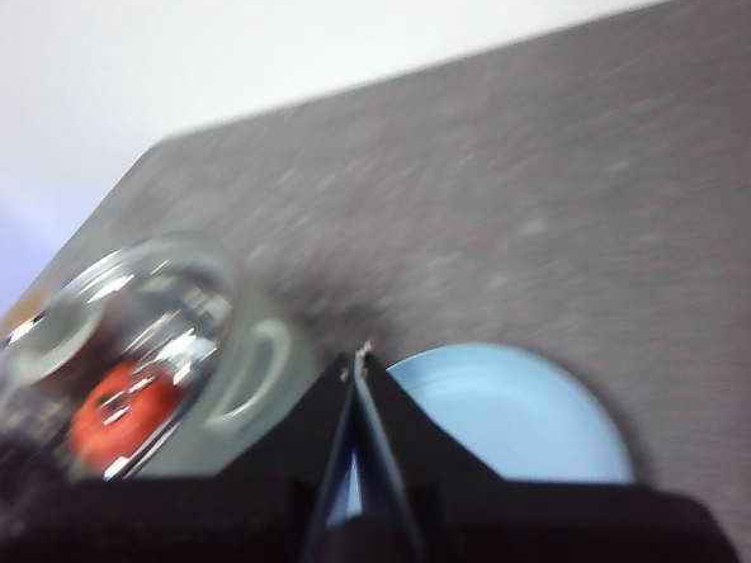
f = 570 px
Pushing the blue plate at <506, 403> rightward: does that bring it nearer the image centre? no
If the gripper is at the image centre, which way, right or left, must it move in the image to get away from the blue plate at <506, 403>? left
